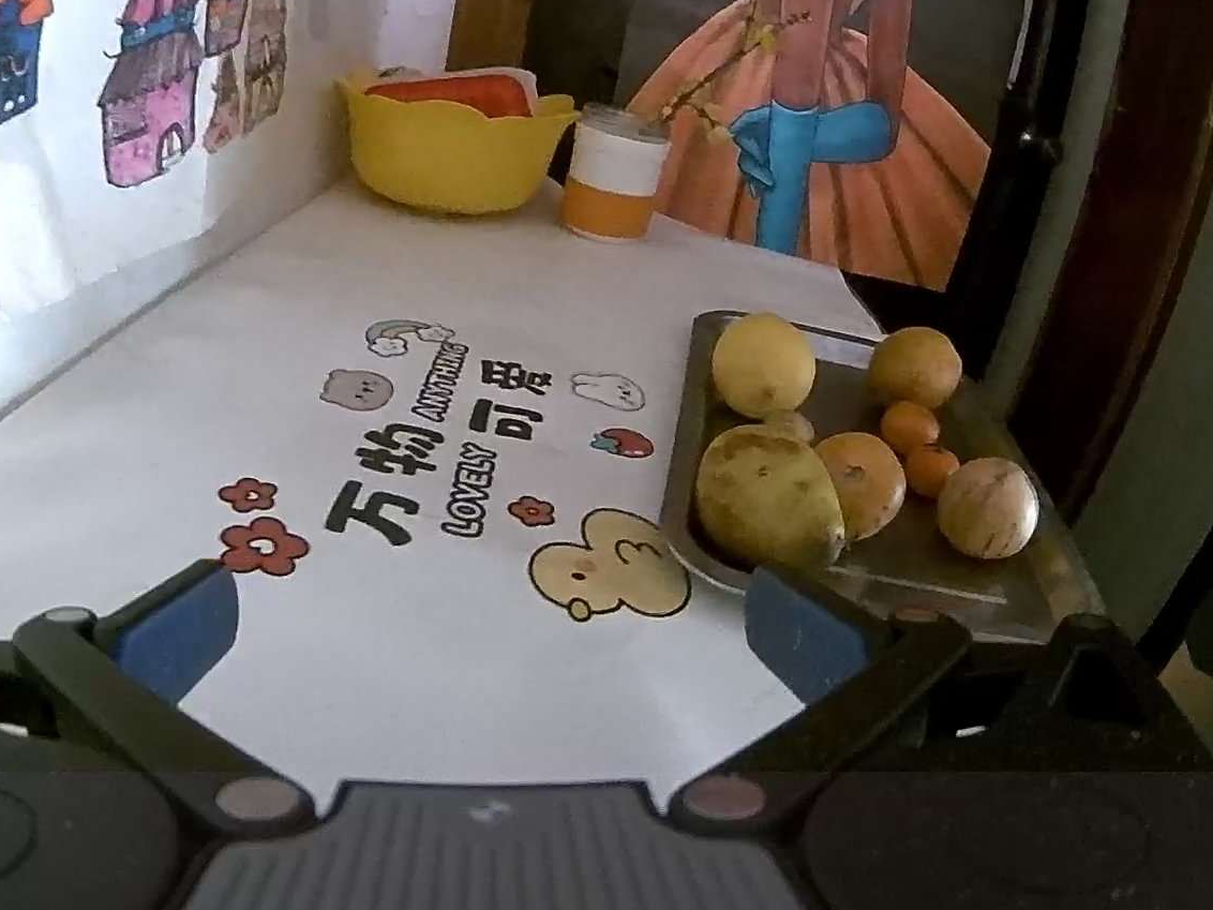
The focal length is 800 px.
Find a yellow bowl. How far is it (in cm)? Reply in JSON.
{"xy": [439, 155], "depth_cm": 59.8}
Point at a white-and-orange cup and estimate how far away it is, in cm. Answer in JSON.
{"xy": [612, 175], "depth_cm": 64.1}
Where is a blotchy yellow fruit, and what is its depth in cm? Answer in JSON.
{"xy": [761, 359], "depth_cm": 39.4}
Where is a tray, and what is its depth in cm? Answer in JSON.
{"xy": [1017, 601], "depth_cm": 28.2}
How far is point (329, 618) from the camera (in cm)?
23.8
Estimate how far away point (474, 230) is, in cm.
63.3
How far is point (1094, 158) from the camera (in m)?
0.897
